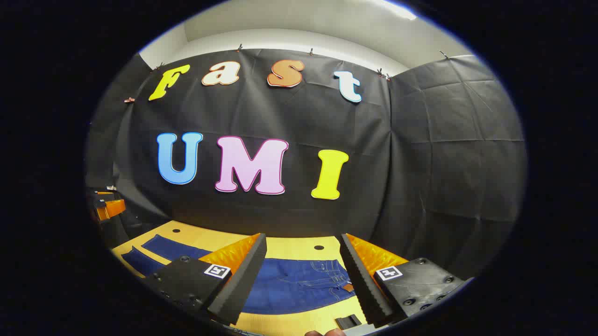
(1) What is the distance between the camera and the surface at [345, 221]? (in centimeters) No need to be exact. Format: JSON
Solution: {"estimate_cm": 90}
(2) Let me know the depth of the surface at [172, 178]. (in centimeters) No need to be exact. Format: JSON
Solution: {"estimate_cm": 60}
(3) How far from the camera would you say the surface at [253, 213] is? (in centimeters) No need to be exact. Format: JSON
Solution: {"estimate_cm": 76}
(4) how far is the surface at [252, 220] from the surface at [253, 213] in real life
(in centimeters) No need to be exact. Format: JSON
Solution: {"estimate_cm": 5}
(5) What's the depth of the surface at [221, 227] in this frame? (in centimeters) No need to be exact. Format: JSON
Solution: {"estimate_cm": 73}
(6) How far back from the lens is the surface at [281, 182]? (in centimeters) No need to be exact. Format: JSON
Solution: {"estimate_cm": 77}
